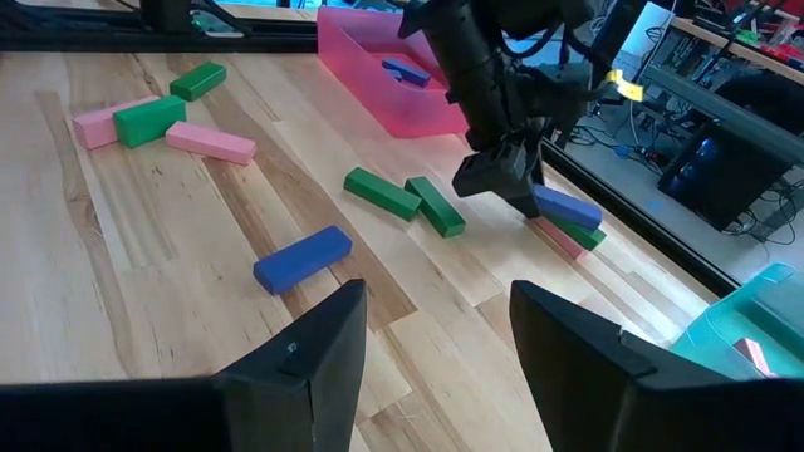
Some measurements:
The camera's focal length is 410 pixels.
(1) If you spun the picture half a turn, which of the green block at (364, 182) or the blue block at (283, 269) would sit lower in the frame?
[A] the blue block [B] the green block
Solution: [B] the green block
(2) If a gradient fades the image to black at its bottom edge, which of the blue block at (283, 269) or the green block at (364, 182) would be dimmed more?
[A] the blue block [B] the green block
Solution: [A] the blue block
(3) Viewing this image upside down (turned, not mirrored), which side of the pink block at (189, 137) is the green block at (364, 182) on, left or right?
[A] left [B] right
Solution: [A] left
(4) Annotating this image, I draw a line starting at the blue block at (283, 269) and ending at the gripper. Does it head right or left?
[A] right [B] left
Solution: [A] right
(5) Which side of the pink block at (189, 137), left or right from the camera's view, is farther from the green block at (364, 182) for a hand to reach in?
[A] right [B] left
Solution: [B] left
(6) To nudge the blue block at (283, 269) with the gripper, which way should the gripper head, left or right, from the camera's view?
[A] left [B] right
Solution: [A] left
